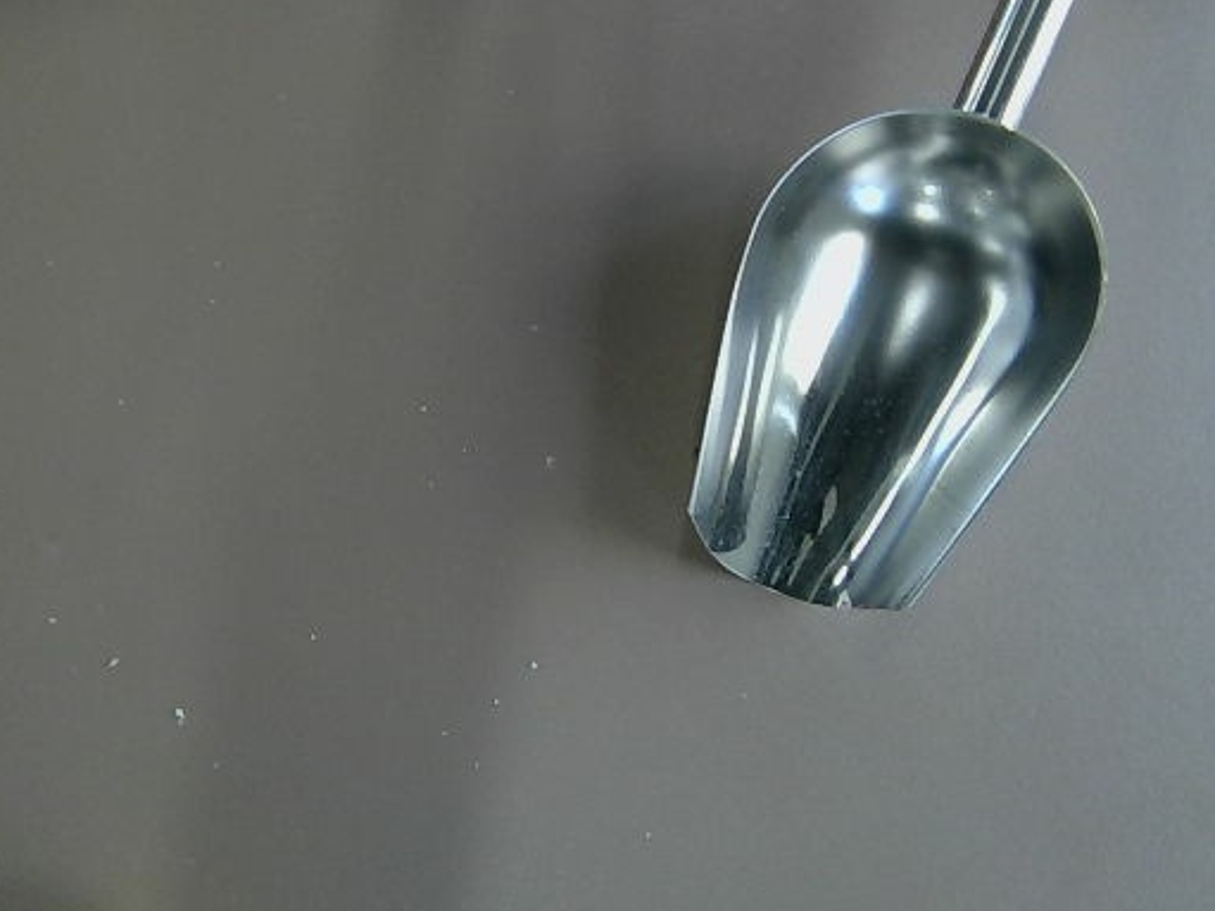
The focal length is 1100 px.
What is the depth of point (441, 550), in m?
0.344
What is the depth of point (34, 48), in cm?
36.6
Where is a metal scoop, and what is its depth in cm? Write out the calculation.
Pixel: (921, 291)
Edges: (815, 148), (1097, 242)
Apparent size = sqrt((1097 - 815)^2 + (242 - 148)^2) = 297 px
Physical size ≈ 7.8 cm
Distance from the camera = focal length * physical size / apparent size = 1100 * 7.8 / 297 = 28.9 cm
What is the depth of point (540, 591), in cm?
34.1
